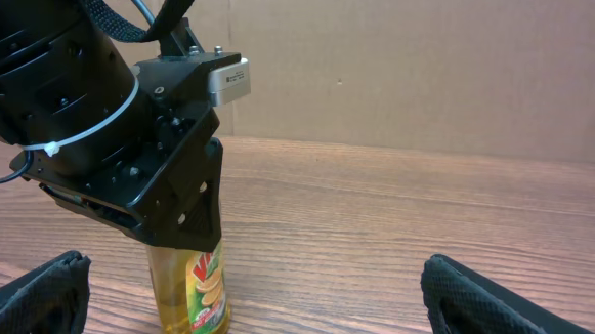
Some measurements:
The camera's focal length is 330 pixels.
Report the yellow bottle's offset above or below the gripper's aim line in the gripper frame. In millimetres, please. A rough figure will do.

124 millimeters down

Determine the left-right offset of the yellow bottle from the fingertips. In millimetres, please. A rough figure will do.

50 millimeters to the left

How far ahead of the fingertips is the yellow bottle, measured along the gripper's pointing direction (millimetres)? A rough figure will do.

about 92 millimeters

